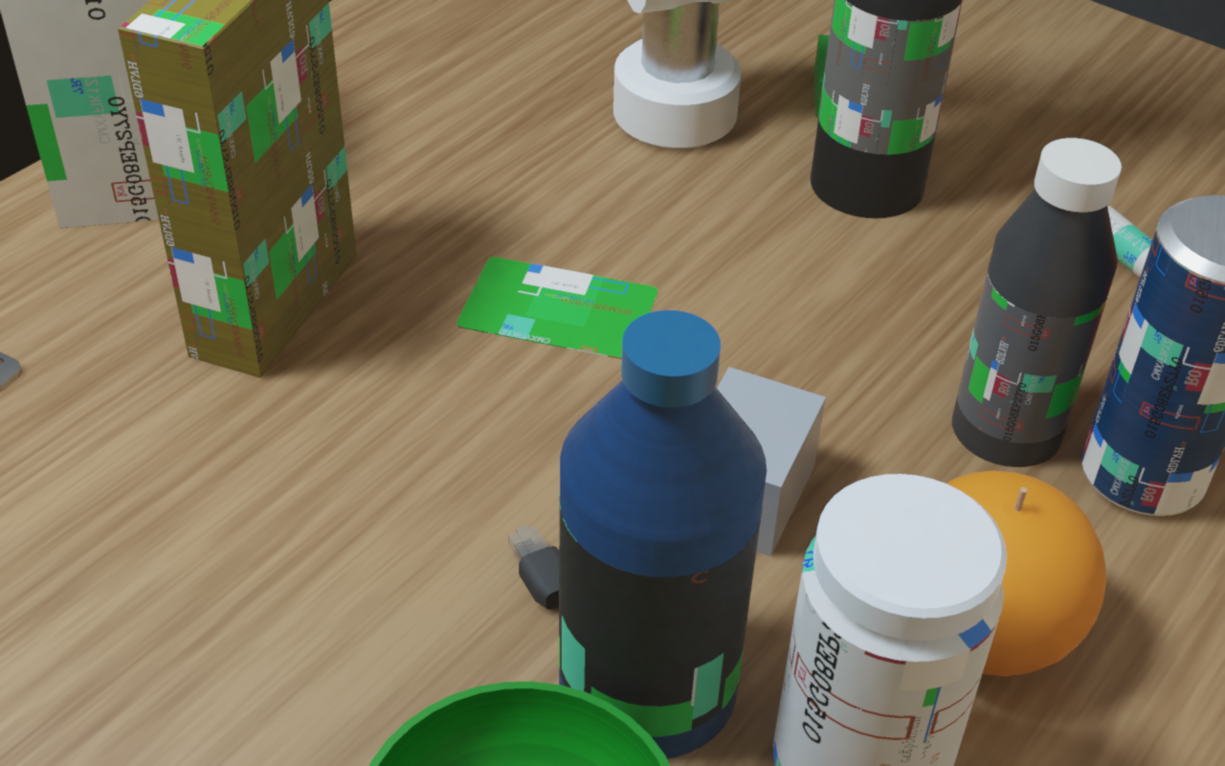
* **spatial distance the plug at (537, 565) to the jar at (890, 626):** 18.6 centimeters.
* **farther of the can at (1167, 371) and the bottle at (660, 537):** The can.
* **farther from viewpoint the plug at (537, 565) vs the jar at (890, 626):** The plug.
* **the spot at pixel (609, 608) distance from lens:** 52.4 centimeters.
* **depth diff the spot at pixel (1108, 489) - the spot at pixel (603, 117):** -20.7 centimeters.
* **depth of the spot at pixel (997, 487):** 58.5 centimeters.
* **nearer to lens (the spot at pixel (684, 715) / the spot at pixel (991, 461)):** The spot at pixel (684, 715).
